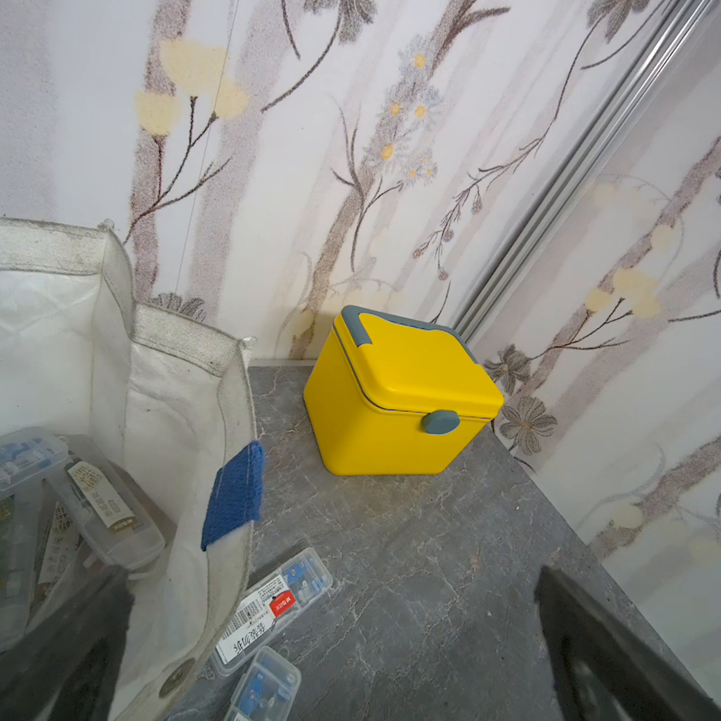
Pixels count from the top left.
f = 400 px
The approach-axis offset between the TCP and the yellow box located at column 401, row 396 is 303 mm.
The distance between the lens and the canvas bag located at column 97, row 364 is 301 mm.
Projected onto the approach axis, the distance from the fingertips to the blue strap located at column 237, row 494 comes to 75 mm.
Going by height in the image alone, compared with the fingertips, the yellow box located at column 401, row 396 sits higher.
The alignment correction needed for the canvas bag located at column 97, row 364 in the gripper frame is 176 mm to the left and 52 mm down.
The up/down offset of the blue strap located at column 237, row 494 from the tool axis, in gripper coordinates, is 47 mm down.
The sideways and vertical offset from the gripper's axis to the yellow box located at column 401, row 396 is 73 mm to the right and 141 mm down.
